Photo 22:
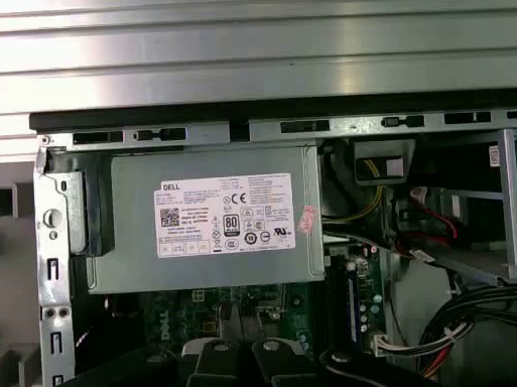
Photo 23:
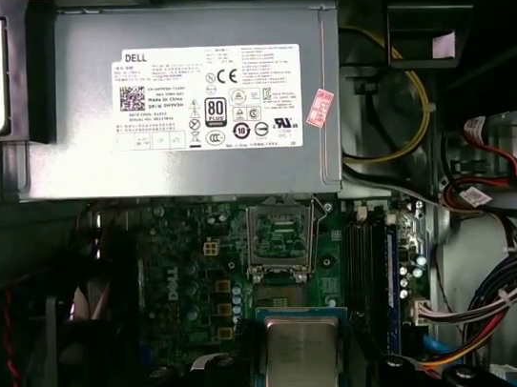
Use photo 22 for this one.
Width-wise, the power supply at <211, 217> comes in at 0.076 m.
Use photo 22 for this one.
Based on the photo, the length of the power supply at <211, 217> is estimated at 0.110 m.
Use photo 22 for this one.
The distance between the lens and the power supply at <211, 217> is 0.224 m.
